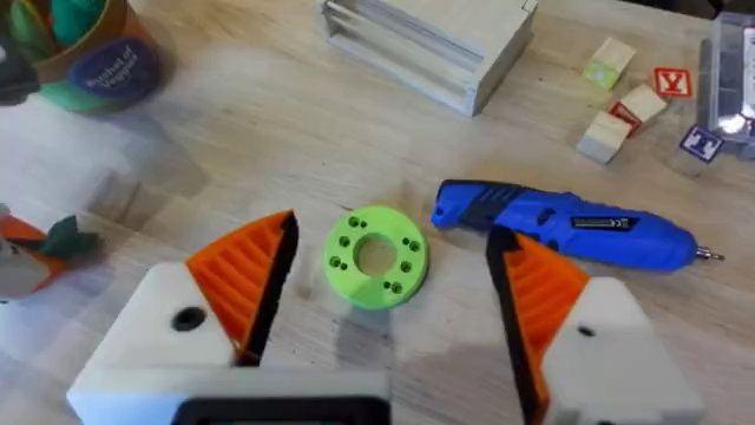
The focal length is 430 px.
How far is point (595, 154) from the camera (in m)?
0.389
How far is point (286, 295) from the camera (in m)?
0.378
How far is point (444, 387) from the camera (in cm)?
34.2
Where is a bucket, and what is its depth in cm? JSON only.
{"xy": [91, 61], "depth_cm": 38.6}
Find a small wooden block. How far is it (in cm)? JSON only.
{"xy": [670, 82], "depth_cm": 38.5}
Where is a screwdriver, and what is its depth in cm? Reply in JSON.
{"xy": [566, 222], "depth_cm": 33.3}
